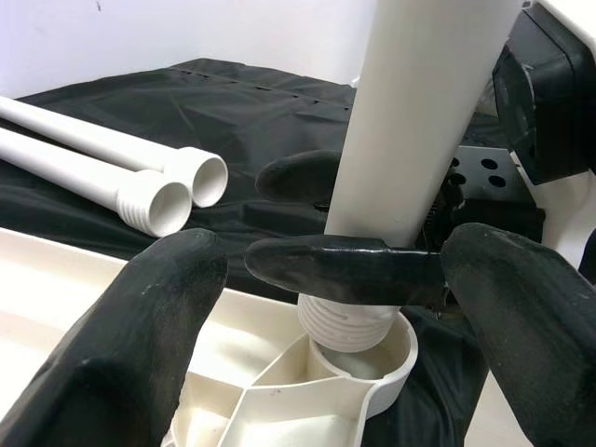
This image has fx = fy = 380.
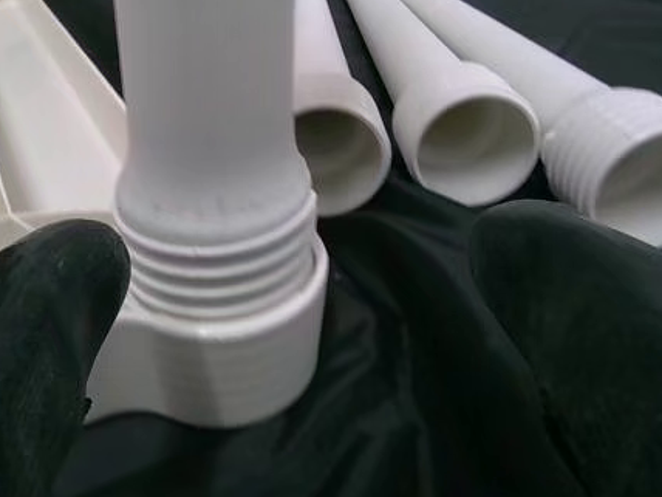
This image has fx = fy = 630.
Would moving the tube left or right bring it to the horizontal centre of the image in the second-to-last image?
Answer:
right
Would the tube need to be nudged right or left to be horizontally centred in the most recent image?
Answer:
left
